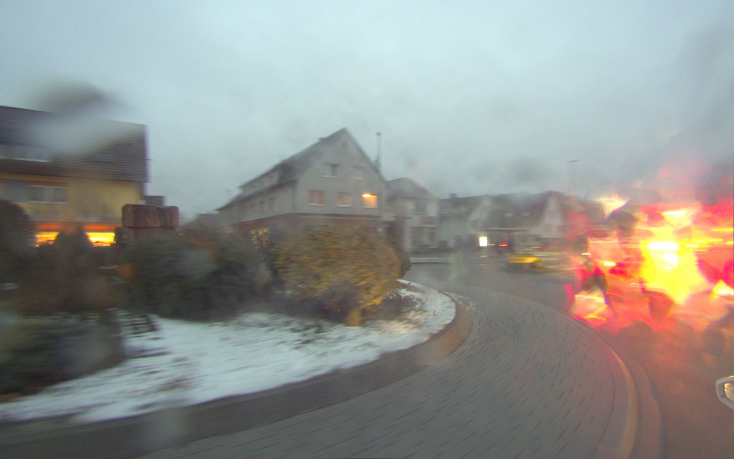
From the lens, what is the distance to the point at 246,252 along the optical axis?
6.60 metres

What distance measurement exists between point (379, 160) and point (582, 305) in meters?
18.3

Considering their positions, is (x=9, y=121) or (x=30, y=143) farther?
(x=9, y=121)

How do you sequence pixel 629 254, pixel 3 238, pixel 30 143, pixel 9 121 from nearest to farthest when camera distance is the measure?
pixel 3 238 < pixel 629 254 < pixel 30 143 < pixel 9 121

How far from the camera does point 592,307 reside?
8.29 metres

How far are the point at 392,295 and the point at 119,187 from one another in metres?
29.3

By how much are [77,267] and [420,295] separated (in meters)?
6.11

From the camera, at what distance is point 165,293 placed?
535cm

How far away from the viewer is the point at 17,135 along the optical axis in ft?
87.6

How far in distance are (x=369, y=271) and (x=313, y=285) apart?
2.89 ft

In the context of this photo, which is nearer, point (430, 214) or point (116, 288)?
point (116, 288)

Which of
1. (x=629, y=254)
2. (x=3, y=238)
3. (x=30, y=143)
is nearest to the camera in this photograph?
(x=3, y=238)

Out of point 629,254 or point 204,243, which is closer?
point 204,243

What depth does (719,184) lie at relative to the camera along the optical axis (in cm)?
3395

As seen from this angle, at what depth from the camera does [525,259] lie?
63.7ft

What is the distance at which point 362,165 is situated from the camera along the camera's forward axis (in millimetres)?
40183

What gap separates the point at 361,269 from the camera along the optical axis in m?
5.81

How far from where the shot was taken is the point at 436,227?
46.8m

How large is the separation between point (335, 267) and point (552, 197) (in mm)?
68739

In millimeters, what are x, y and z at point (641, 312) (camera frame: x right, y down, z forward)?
(6562, 1857, 9086)

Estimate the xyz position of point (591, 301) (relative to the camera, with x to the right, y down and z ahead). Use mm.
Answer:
(5522, 1663, 9361)

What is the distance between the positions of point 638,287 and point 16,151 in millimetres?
36708

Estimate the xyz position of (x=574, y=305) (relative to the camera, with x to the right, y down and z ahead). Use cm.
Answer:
(462, 159, 849)
